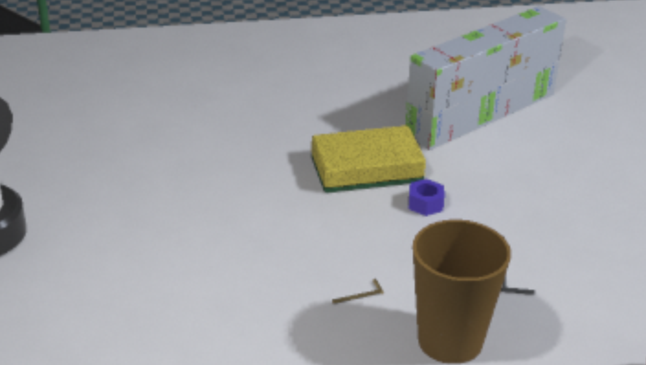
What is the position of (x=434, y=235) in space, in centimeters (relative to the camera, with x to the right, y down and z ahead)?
(8.6, 4.1, 84.4)

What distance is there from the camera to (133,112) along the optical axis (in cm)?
114.4

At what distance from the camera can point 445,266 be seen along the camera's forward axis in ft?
2.832

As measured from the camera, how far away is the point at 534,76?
1.149m

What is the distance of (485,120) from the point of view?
1.131m

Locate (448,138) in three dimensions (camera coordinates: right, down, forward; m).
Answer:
(0.127, -0.045, 1.106)

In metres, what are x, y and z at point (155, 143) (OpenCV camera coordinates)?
(-0.170, -0.039, 1.096)

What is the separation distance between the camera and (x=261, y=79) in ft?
3.955

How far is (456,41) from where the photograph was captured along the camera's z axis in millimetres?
1091

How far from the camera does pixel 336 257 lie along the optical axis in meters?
0.954

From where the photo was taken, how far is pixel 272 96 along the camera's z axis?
1.177 meters

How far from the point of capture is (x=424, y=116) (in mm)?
1082
